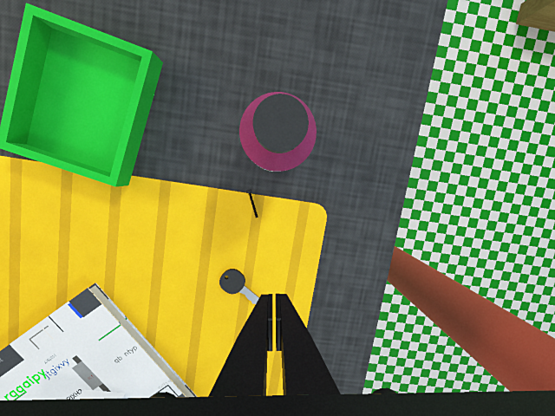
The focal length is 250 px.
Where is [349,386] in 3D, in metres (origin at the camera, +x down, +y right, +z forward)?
(0.197, 0.079, 0.280)

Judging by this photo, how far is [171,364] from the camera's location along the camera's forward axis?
0.866ft

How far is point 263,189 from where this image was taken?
245 mm

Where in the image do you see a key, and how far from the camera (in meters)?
(237, 284), 0.251 meters

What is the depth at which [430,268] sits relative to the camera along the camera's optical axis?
0.55 metres

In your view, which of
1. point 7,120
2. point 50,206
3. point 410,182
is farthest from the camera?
point 410,182

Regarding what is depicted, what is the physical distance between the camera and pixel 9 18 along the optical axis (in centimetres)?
21.6

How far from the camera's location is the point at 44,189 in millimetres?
234

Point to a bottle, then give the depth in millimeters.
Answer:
(277, 131), 136 millimeters

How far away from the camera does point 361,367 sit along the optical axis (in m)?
0.28

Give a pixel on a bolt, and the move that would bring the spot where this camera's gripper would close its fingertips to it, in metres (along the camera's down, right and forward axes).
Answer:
(251,200), offset (-0.046, -0.023, 0.139)

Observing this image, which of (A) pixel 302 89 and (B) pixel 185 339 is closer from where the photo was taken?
(A) pixel 302 89

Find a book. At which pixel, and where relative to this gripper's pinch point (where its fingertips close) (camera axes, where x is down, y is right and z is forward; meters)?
(85, 355), offset (0.104, -0.185, 0.145)

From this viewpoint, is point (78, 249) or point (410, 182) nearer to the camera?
point (78, 249)

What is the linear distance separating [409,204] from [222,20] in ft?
2.89

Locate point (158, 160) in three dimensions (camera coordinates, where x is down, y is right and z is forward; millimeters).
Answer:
(-44, -112, 237)

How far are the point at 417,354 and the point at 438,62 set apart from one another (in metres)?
1.08

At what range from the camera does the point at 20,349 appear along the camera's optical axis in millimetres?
242

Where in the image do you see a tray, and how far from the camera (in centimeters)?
(78, 98), 22.1 centimeters

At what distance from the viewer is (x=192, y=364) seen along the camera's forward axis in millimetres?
265

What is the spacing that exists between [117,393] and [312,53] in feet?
1.24
